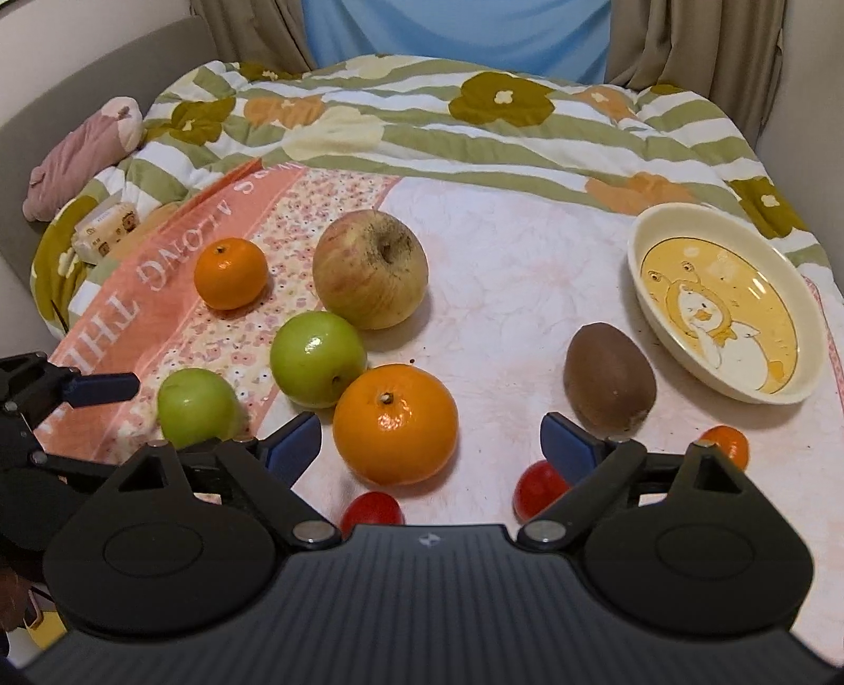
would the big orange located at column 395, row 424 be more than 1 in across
yes
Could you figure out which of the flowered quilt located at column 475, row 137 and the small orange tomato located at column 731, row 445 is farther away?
Farther: the flowered quilt
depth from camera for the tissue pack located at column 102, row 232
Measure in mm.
I'd estimate 567 mm.
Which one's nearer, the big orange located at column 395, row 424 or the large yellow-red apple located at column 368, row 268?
The closer one is the big orange.
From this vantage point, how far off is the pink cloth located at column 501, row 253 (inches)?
It's roughly 11.8 in from the lens.
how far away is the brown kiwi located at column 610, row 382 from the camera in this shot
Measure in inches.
It's roughly 7.6 in from the lens.
